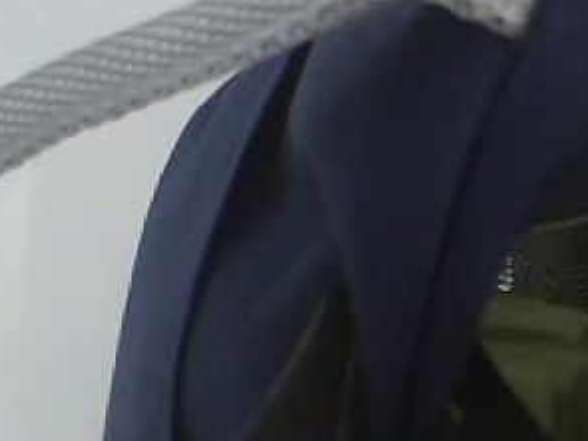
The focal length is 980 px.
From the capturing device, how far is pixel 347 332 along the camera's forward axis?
10.5 centimetres

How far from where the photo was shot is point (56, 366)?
0.340 metres

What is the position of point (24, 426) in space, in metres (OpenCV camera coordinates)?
(-0.085, 0.064, 0.333)

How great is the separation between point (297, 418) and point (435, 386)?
1.3cm

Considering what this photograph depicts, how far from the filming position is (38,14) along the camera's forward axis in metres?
0.386

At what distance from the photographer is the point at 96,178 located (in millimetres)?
361

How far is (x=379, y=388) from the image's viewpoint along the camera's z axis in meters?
0.093

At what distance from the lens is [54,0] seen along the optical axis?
38.8cm

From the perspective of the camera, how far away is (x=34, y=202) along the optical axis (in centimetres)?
35.7

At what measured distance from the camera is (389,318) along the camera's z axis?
0.095 m

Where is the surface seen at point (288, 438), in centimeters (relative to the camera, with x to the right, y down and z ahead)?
(0.0, 1.8, 8.6)
